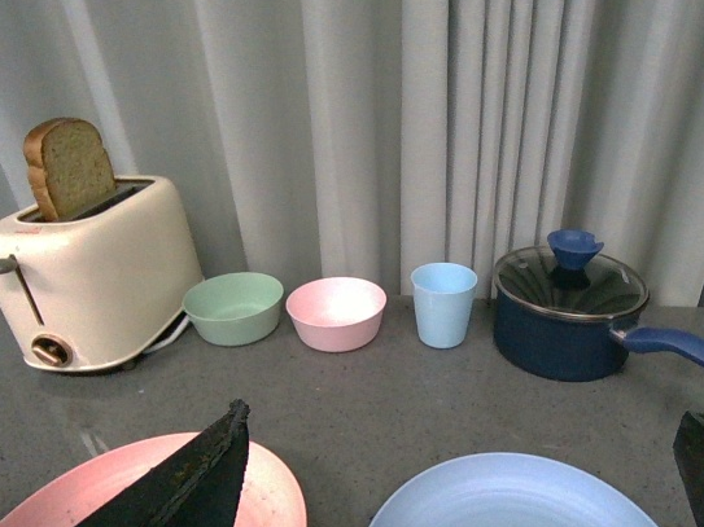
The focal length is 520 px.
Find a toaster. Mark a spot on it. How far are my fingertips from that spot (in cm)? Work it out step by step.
Where the fingertips would meet: pixel (456, 426), depth ≈ 10.0 cm
Toaster: pixel (96, 281), depth ≈ 50.3 cm
Forward = object depth - fingertip depth = 50.3 - 10.0 = 40.3 cm
Right of the fingertips ≈ -32.1 cm
Down from the fingertips ≈ -5.1 cm
Distance = sqrt(forward^2 + right^2 + down^2) = sqrt(40.3^2 + (-32.1)^2 + (-5.1)^2) = 51.8 cm
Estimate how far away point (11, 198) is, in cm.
65.2
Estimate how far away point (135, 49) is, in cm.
57.9
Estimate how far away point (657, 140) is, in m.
0.608
